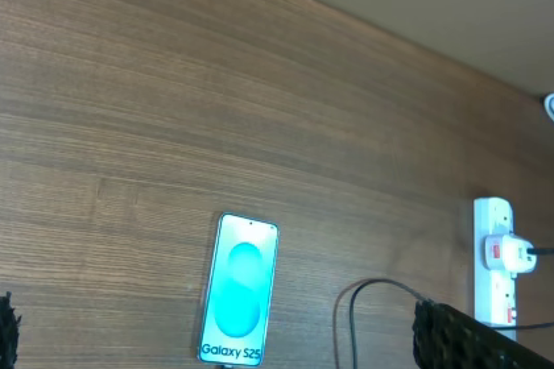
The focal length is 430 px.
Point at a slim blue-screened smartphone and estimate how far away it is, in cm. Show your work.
Position in the image: (239, 293)
Edge pixels: (229, 363), (251, 219)
Apparent size = √((251 − 229)² + (363 − 219)²) = 146 px
True size ≈ 14.4 cm
Distance from the camera = focal length × true size / apparent size = 430 × 14.4 / 146 = 42.4 cm
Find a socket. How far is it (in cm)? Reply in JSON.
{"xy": [493, 210], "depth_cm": 60.3}
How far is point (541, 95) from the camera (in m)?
0.750
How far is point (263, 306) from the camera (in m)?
0.442
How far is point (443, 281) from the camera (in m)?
0.574
